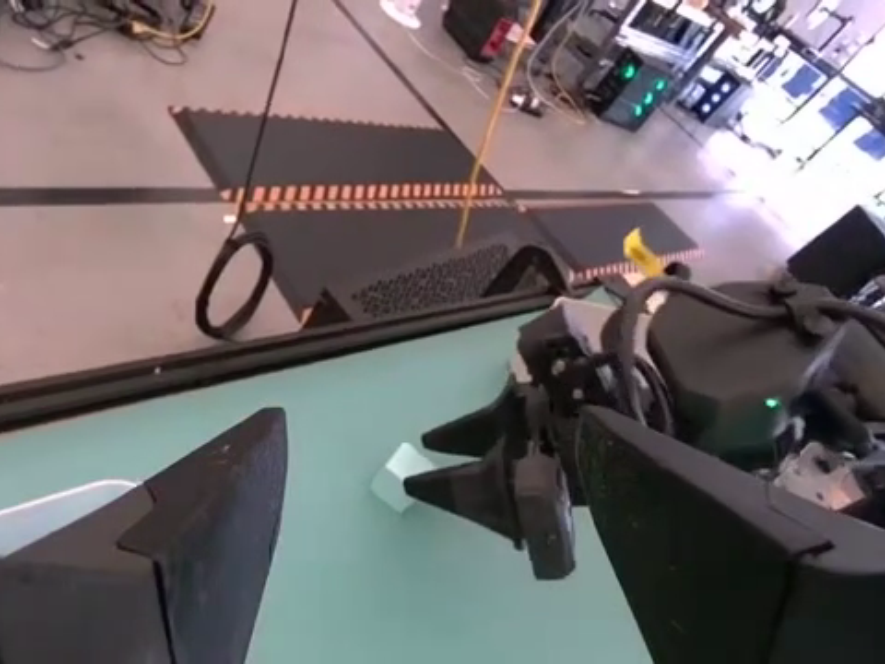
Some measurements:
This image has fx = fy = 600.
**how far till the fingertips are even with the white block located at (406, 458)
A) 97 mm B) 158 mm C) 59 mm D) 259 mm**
D) 259 mm

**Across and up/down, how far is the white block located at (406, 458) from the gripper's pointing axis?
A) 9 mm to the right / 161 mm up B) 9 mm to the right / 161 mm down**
B) 9 mm to the right / 161 mm down

